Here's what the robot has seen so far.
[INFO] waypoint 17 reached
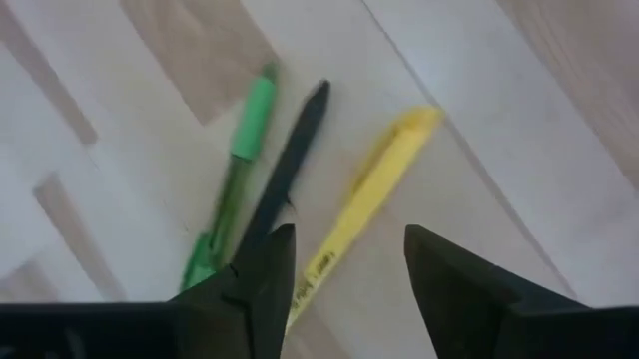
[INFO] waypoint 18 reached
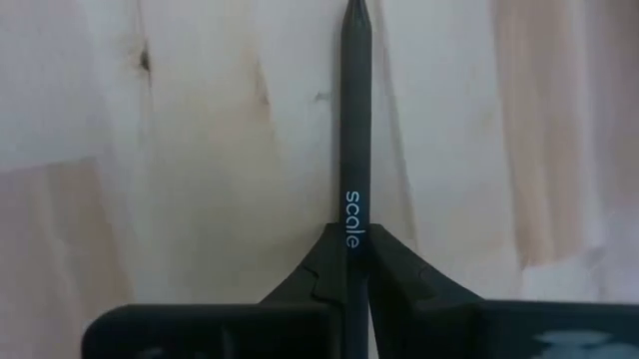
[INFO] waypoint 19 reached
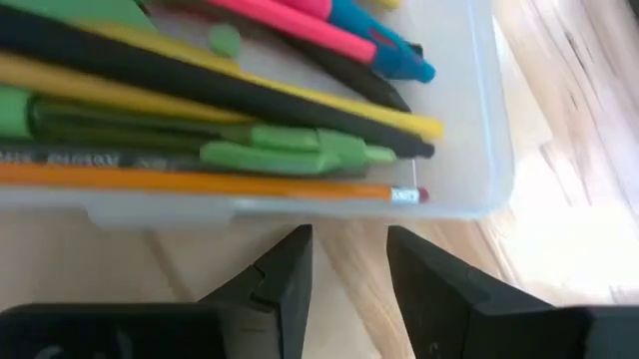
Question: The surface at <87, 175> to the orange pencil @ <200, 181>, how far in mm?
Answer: About 27 millimeters.

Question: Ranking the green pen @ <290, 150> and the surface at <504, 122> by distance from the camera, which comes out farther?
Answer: The surface at <504, 122>.

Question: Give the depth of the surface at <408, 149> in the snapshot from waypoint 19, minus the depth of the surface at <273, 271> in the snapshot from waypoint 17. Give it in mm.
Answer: 47 millimeters.

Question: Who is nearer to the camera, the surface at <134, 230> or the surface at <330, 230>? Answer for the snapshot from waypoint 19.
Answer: The surface at <134, 230>.

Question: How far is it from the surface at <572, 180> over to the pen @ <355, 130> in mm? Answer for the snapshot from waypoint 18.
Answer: About 93 millimeters.

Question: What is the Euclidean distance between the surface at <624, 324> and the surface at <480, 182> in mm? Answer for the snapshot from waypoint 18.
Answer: About 82 millimeters.

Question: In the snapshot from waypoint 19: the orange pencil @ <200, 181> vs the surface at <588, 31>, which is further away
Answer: The surface at <588, 31>.

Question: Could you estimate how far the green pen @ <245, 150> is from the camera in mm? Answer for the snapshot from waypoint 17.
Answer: About 135 millimeters.

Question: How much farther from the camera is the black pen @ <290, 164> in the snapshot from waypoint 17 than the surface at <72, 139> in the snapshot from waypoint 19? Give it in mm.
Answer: 56 millimeters.

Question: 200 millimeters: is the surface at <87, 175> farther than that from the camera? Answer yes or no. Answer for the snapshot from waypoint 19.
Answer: No.

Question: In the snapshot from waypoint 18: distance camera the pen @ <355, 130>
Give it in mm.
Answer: About 93 millimeters.

